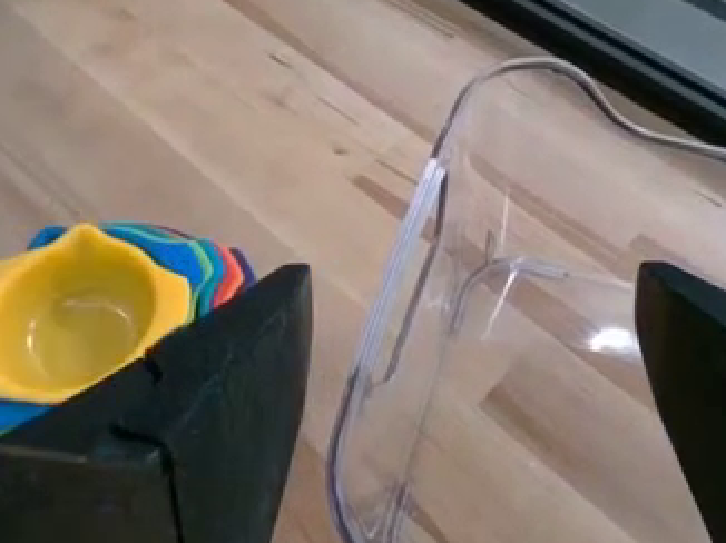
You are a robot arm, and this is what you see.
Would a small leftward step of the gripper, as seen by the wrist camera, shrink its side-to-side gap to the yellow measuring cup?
yes

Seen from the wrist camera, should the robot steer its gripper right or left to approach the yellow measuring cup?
left

